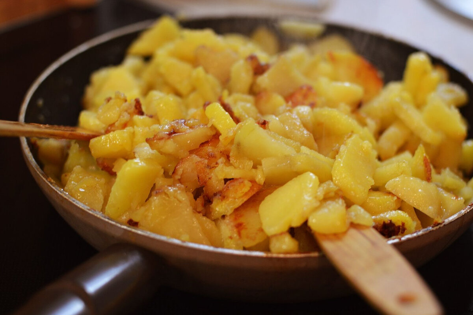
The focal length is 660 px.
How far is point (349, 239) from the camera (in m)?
0.305
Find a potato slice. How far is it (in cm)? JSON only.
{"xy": [175, 217], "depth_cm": 33.4}
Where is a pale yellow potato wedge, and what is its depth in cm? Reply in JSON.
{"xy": [289, 204], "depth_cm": 32.3}
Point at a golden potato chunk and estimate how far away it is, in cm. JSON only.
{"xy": [354, 168], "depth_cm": 35.3}
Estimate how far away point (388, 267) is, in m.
0.284
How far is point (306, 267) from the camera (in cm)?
30.5
